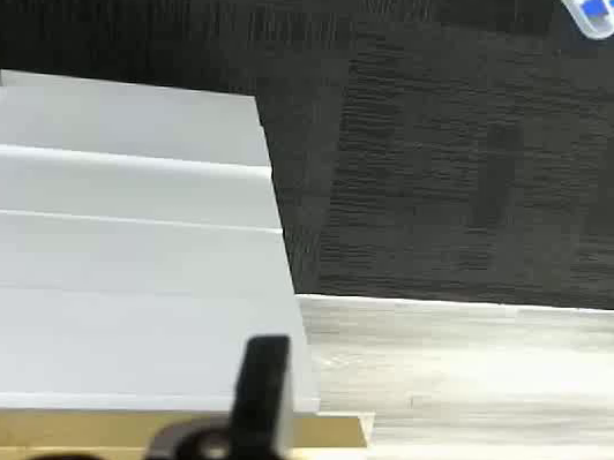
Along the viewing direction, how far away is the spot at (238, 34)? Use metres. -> 1.333 m.
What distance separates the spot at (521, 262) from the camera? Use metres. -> 1.589 m.
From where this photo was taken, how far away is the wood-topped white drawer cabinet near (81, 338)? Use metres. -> 0.653 m.
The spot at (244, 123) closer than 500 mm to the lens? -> No.
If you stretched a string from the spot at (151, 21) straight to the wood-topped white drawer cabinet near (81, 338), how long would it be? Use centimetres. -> 76.8 cm.
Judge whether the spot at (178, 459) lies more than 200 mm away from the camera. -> No.
